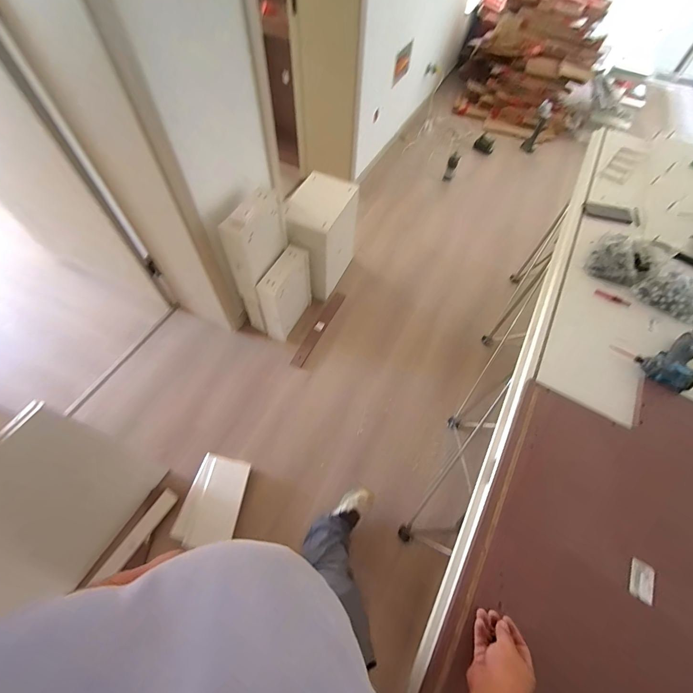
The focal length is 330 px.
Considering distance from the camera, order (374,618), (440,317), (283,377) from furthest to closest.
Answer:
(440,317), (283,377), (374,618)

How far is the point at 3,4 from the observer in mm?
894

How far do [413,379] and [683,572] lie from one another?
1079 millimetres

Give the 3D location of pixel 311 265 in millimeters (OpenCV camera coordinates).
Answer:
(-174, -394, 1626)

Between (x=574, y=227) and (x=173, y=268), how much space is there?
1794 mm

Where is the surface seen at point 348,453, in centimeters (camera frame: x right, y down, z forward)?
(0.6, 48.1, 149.7)

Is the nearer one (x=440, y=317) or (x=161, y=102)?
(x=161, y=102)

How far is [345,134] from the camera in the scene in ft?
7.30

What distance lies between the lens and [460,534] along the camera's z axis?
28.87 inches

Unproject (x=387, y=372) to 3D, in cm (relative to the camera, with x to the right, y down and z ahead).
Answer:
(20.4, 13.2, 168.5)

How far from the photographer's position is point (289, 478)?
56.64 inches

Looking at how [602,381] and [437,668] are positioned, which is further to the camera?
[602,381]

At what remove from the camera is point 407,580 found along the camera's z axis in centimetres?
129.7

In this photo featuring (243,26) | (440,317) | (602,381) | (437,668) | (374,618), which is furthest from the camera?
(440,317)

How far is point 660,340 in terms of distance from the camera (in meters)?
0.96

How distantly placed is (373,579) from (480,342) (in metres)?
1.25

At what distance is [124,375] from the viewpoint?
171.1 cm

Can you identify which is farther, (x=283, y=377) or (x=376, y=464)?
(x=283, y=377)

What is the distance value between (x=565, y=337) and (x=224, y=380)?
58.58 inches

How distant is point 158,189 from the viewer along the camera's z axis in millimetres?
1464

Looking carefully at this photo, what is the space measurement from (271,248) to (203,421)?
887 mm

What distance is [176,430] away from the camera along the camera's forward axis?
62.48 inches

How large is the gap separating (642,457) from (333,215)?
4.668 ft
